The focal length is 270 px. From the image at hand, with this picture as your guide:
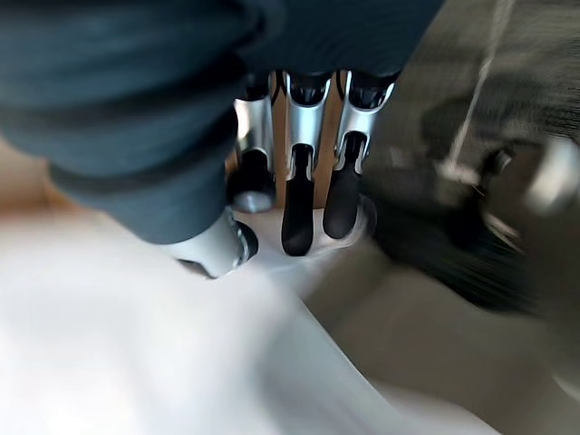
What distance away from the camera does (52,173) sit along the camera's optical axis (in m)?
0.057

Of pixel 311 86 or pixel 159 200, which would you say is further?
pixel 311 86

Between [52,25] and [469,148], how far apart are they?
0.314 meters

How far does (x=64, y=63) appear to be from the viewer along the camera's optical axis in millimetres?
38

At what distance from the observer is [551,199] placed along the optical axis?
0.634 ft

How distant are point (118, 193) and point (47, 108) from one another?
0.020 m

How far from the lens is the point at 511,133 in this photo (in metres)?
0.240

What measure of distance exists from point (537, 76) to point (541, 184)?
0.103m

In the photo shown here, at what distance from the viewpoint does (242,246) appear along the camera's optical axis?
11.2 centimetres

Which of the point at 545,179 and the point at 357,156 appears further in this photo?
the point at 545,179

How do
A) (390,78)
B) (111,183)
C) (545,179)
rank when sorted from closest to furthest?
(111,183), (390,78), (545,179)

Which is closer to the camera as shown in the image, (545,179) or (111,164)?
(111,164)

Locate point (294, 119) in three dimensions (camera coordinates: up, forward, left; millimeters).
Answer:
(50, 124, -5)

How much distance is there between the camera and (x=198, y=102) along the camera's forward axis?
5.1cm

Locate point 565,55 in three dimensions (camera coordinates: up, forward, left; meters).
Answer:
(0.143, 0.217, -0.233)

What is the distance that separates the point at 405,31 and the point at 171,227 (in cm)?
7.4

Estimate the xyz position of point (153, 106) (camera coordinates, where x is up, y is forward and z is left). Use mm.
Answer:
(21, 47, 22)

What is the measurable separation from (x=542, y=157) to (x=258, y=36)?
0.808 feet

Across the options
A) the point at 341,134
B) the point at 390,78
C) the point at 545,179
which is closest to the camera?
the point at 390,78

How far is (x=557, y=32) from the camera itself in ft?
0.704

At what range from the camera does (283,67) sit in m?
0.064

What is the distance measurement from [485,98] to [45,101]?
0.319 meters

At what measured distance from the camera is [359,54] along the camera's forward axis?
0.207ft
